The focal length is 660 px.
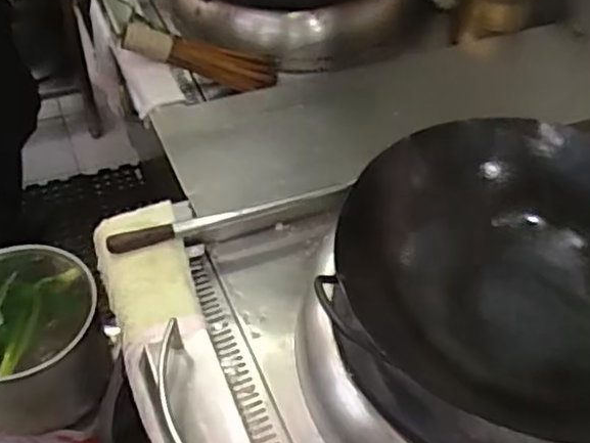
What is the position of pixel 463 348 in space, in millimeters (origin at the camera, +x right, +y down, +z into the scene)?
(200, 150, 787)

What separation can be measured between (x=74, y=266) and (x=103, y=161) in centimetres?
99.6

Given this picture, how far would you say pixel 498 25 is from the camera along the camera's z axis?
127.6 centimetres

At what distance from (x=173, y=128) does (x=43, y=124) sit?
128.5cm

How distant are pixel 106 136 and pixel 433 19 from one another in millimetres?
1163

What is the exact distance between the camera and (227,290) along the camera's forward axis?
0.94 metres

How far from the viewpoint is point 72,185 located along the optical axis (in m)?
1.98

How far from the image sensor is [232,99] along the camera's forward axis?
1141 millimetres

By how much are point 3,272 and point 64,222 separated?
711mm

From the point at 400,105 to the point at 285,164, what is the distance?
274mm

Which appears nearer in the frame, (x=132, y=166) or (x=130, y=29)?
(x=130, y=29)

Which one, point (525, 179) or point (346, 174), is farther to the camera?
point (346, 174)

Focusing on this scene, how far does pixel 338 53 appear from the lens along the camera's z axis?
1275 mm

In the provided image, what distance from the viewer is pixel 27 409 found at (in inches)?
43.84

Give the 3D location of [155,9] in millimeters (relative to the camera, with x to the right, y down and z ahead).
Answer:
(-307, -467, 1452)

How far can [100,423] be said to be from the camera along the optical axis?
1.16 meters

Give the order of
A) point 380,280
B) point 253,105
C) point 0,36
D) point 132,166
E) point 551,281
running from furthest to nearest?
point 132,166
point 0,36
point 253,105
point 551,281
point 380,280

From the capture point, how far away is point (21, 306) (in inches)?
43.18

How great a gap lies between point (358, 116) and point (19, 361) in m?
0.68

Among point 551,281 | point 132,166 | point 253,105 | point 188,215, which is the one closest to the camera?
point 551,281

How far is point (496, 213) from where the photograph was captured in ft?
2.72

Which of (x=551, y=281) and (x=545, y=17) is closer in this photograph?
(x=551, y=281)

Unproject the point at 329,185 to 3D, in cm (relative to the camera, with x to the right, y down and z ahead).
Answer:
(5.1, -5.3, 98.1)
